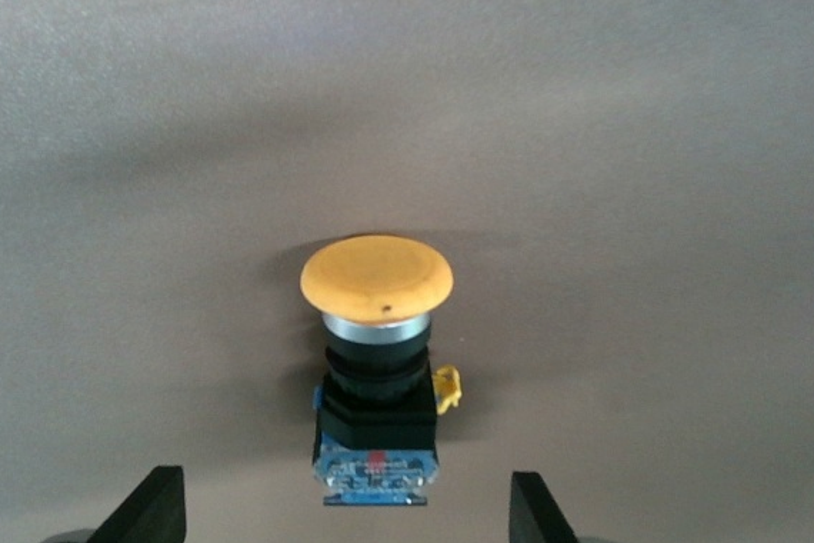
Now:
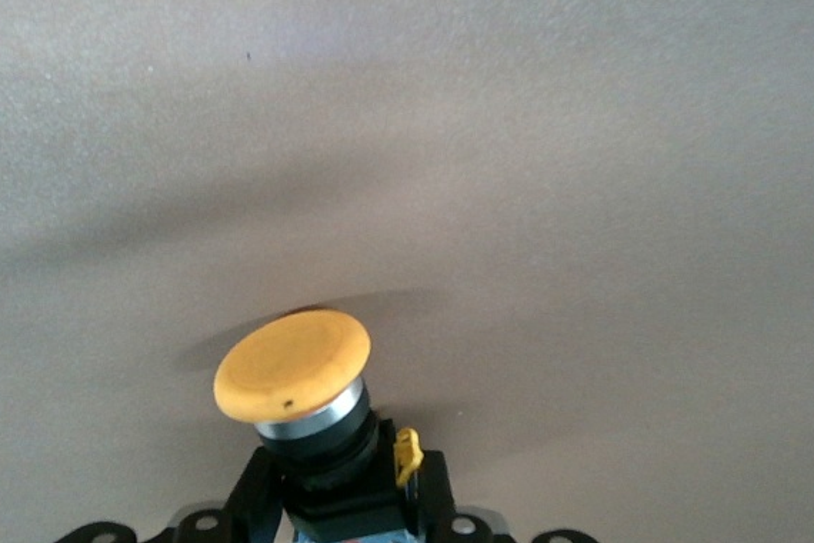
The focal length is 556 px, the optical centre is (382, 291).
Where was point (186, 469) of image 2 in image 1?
[199, 386]
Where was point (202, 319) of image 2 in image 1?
[218, 237]
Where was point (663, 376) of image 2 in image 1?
[656, 308]
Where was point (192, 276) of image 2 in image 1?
[209, 194]
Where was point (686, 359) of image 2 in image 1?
[679, 291]
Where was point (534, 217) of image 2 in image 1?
[540, 145]
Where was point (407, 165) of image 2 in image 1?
[420, 88]
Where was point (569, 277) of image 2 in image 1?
[570, 206]
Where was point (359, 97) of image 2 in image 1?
[375, 19]
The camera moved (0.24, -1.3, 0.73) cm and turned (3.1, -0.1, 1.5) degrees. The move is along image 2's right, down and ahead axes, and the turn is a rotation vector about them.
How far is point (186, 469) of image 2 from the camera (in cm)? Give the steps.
Same point in image 1: (199, 386)
Lens distortion: small
Corrected for the turn = (199, 386) rotated by (-3.1, 0.1, -1.5) degrees = (201, 422)
Disparity in y = 422 - 469 = -47 px
Pixels from centre = 422 - 291 = 131 px
Depth = (focal length * move down - pixels from centre * move ahead) / disparity = (556 * (-1.3) - 131 * 0.73) / (-47) = (-722.8 - 95.63) / (-47) = -818.43 / (-47) = 17.4 cm
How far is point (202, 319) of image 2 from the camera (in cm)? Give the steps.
Same point in image 1: (218, 237)
Lens distortion: small
Corrected for the turn = (218, 237) rotated by (-3.1, 0.1, -1.5) degrees = (219, 272)
Disparity in y = 272 - 319 = -47 px
Pixels from centre = 272 - 291 = -19 px
Depth = (focal length * move down - pixels from centre * move ahead) / disparity = (556 * (-1.3) - (-19) * 0.73) / (-47) = (-722.8 - (-13.87)) / (-47) = -708.93 / (-47) = 15.1 cm
